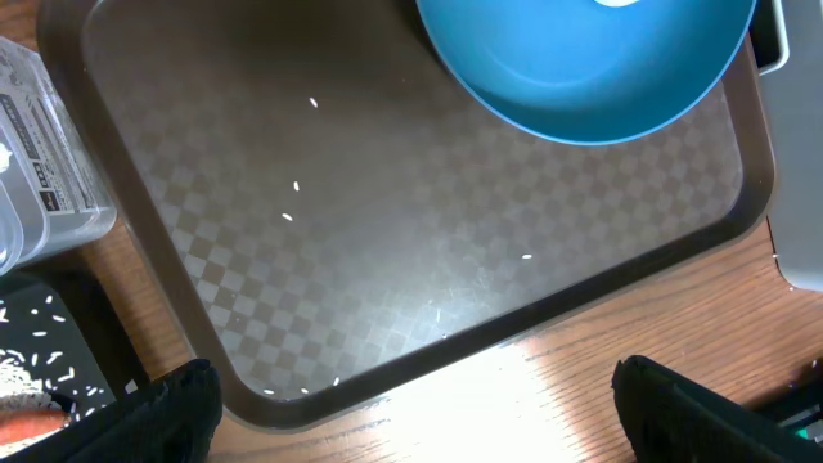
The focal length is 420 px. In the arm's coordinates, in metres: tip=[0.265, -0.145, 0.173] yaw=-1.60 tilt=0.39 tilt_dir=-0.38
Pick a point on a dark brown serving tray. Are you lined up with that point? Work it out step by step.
Dark brown serving tray: at (369, 232)
Where the gripper would land: (374, 259)
Error right in the picture ~ -0.003 m
Error up in the picture ~ 0.018 m
Picture right, in the arm's axes = (cos(yaw), sin(yaw)) = (cos(-1.60), sin(-1.60)) = (-0.029, -1.000)
Picture up, in the arm's axes = (-sin(yaw), cos(yaw)) = (1.000, -0.029)
Move = error right * picture right + error up * picture up = -0.003 * (-0.029, -1.000) + 0.018 * (1.000, -0.029) = (0.018, 0.002) m
Target = tip + move = (0.265, -0.145) + (0.018, 0.002) = (0.283, -0.143) m
Distance to move = sqrt(0.018**2 + 0.002**2) = 0.018 m
Lined up (within 0.02 m)? 0.018 < 0.02, so yes
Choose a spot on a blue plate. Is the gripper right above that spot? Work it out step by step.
Blue plate: at (589, 71)
Where the gripper would land: (374, 259)
Error right in the picture ~ 0.141 m
Error up in the picture ~ 0.126 m
Picture right, in the arm's axes = (cos(yaw), sin(yaw)) = (cos(-1.60), sin(-1.60)) = (-0.029, -1.000)
Picture up, in the arm's axes = (-sin(yaw), cos(yaw)) = (1.000, -0.029)
Move = error right * picture right + error up * picture up = 0.141 * (-0.029, -1.000) + 0.126 * (1.000, -0.029) = (0.122, -0.145) m
Target = tip + move = (0.265, -0.145) + (0.122, -0.145) = (0.387, -0.290) m
Distance to move = sqrt(0.122**2 + (-0.145)**2) = 0.189 m
Lined up (within 0.02 m)? 0.189 >= 0.02, so no
